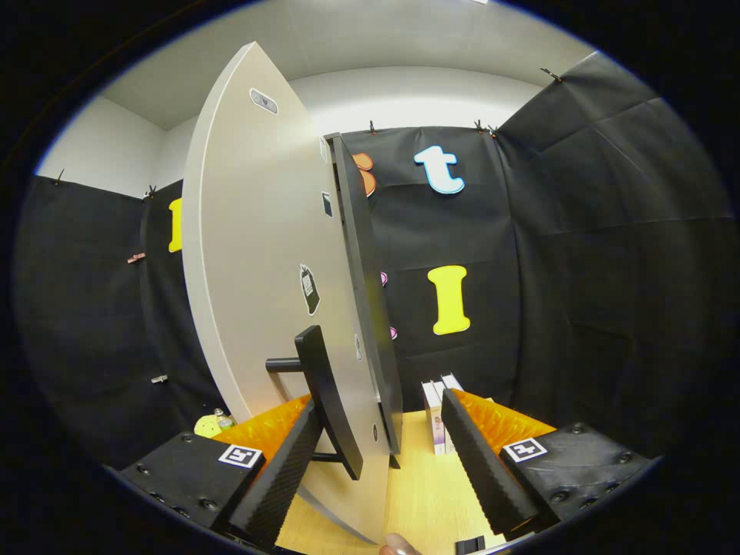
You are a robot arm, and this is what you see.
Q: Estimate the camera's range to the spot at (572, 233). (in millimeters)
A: 627 mm.
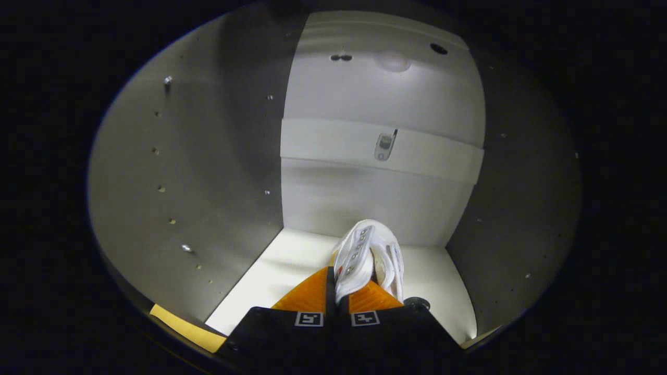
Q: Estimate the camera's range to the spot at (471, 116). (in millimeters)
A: 181 mm.
